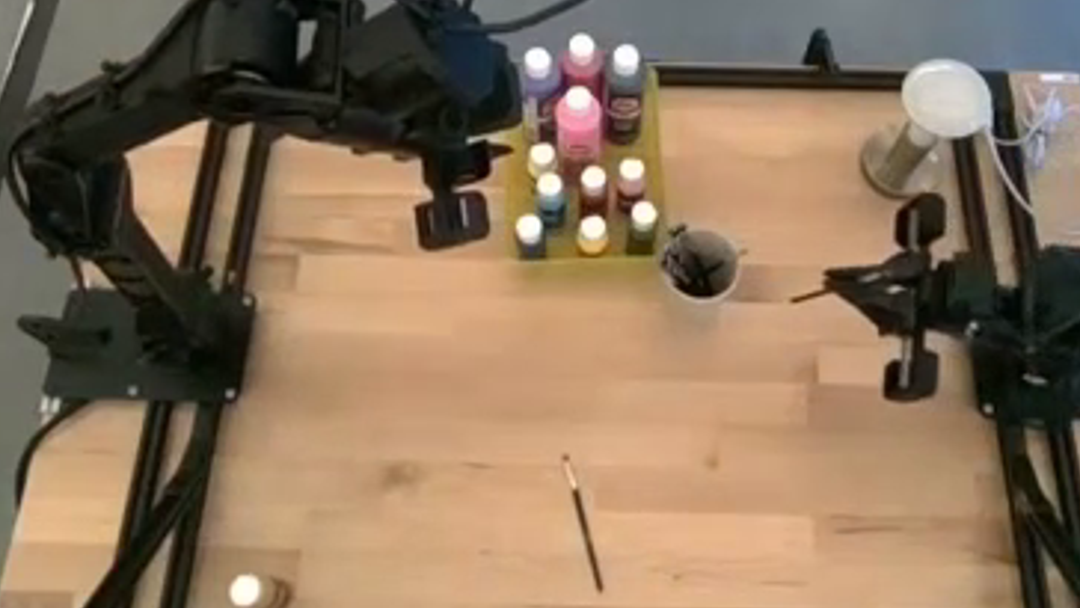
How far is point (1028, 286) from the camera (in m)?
0.807
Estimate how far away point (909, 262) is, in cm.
83.6
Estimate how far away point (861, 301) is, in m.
0.844
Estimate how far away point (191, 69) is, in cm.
52.2
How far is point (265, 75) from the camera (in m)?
0.530
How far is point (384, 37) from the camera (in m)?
0.530
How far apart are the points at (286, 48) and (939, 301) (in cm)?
58.3
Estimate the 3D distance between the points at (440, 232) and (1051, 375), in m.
0.630
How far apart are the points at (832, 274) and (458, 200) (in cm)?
36.6
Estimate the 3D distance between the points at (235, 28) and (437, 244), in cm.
20.7
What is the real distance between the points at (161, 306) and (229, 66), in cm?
43.6
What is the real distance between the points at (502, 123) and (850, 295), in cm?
38.5
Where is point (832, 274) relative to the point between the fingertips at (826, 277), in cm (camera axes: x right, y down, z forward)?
0.4, -0.3, -0.4
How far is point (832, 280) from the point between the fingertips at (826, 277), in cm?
0.8
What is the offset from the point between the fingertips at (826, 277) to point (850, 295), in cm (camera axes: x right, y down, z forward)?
2.0, 1.6, -0.4
